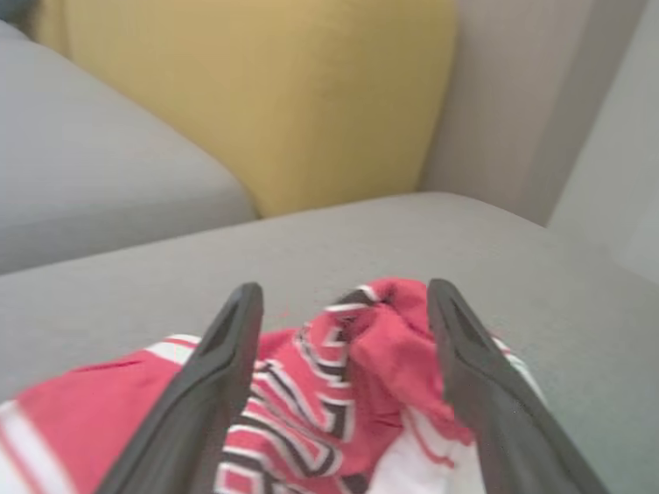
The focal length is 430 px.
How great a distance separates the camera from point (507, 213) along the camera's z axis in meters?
0.640

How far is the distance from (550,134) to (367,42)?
341 mm

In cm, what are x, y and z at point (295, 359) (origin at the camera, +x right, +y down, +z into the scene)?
(-1.6, 5.3, 19.8)

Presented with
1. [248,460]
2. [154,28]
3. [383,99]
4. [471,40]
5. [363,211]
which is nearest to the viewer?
[248,460]

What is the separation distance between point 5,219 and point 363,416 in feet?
1.464

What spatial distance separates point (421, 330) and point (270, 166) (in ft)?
1.736

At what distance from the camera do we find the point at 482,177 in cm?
74.7

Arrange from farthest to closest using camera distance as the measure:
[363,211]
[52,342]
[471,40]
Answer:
1. [471,40]
2. [363,211]
3. [52,342]

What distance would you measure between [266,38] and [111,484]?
64.5 cm

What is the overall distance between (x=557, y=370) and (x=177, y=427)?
13.09 inches

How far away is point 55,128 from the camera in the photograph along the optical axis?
614mm

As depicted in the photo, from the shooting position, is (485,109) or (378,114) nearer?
(378,114)

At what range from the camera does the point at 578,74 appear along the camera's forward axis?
65.0 cm

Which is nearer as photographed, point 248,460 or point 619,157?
point 248,460

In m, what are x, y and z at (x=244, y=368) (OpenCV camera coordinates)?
(-0.017, 0.025, 0.086)

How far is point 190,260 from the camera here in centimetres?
36.6

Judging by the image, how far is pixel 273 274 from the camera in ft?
1.195

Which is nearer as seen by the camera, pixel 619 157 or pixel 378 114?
pixel 378 114

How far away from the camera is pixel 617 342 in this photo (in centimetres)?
37.5

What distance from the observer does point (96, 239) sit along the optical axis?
19.54 inches

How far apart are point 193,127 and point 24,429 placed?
2.187ft

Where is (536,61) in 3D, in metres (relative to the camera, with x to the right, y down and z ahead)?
(0.318, -0.286, 0.649)

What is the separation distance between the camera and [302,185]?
2.130ft
